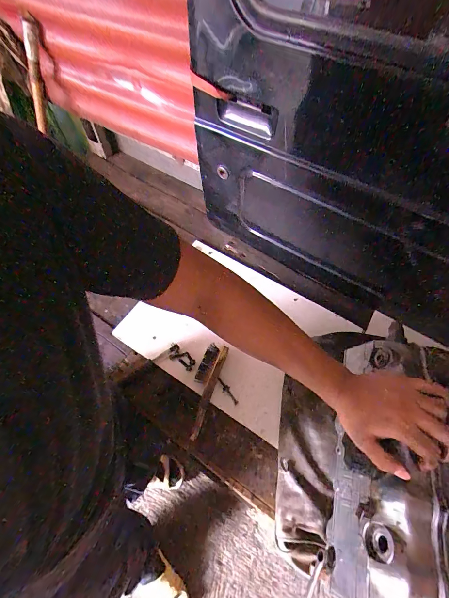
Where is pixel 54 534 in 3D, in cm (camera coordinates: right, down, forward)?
(-31.7, 44.0, 57.9)

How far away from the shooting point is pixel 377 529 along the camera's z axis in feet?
1.12

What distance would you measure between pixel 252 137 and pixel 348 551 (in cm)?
65.1

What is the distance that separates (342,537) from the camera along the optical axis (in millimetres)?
371

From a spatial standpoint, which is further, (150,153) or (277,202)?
(150,153)

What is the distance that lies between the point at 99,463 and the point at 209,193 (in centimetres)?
69.8

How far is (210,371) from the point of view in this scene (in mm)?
710

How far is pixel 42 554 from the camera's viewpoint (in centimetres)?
55.0

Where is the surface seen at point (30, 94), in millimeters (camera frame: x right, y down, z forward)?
(-573, -604, 908)

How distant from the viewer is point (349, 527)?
0.37 metres

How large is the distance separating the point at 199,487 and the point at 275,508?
69.7 centimetres

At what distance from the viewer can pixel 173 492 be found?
3.764 ft

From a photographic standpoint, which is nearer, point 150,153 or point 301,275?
point 301,275

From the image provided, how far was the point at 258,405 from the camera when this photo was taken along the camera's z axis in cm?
66.8

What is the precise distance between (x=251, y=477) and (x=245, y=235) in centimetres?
60.0

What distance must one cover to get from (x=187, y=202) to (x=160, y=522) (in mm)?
1155

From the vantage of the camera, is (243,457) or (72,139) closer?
(243,457)

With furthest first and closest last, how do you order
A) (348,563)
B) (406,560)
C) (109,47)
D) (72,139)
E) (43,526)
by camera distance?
(72,139) → (109,47) → (43,526) → (348,563) → (406,560)

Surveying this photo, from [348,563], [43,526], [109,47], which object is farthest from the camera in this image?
[109,47]

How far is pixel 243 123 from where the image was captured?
56.5 cm

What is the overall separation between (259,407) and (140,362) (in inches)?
11.58

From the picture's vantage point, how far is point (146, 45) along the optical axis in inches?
26.53

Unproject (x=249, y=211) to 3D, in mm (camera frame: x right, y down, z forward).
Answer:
(67, -228, 789)
